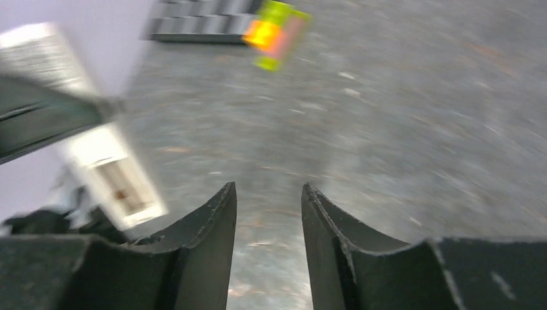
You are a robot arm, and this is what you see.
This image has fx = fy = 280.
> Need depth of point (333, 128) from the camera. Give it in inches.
13.3
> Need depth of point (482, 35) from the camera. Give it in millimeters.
279
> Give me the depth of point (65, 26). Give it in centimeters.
57.2
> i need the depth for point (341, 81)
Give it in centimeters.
34.8
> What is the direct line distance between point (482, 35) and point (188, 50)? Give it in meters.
0.468
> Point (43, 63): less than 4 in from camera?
no
